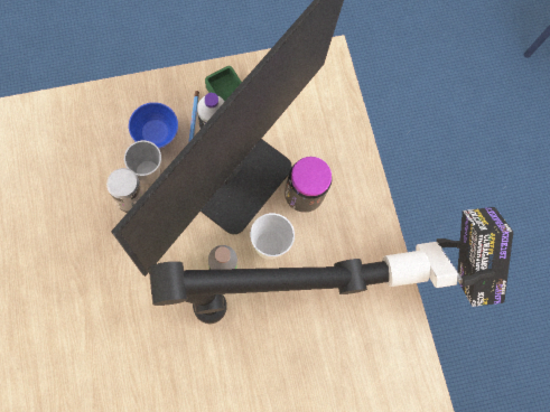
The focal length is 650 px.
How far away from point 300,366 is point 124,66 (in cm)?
159.6

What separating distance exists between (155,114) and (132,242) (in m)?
0.518

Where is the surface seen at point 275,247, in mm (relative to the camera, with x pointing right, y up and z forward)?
(0, -91, 1418)

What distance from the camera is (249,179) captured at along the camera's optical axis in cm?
145.0

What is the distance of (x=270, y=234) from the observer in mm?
1426

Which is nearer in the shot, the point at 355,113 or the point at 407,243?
the point at 355,113

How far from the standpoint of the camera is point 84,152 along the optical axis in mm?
1448

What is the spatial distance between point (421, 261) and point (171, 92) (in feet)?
2.253

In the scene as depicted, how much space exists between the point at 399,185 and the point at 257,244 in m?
1.180

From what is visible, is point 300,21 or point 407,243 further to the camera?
point 407,243

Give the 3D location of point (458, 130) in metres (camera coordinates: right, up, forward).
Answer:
(0.708, 0.293, 2.550)

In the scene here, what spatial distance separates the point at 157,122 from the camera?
1.476 metres

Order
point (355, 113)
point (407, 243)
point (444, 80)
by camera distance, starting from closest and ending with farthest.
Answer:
1. point (355, 113)
2. point (407, 243)
3. point (444, 80)

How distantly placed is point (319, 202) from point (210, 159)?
1.173 ft

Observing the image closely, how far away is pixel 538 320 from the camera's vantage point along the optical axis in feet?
7.784

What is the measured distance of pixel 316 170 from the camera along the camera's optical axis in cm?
133.5

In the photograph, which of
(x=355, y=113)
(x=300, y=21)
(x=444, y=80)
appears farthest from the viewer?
(x=444, y=80)

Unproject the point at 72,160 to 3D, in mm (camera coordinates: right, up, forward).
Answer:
(-458, 103, 1441)

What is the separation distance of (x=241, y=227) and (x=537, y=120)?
5.389ft

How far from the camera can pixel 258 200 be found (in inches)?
56.61

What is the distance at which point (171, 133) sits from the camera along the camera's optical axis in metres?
1.461

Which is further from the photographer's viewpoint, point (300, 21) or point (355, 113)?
point (355, 113)

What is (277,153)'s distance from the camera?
1.471 m
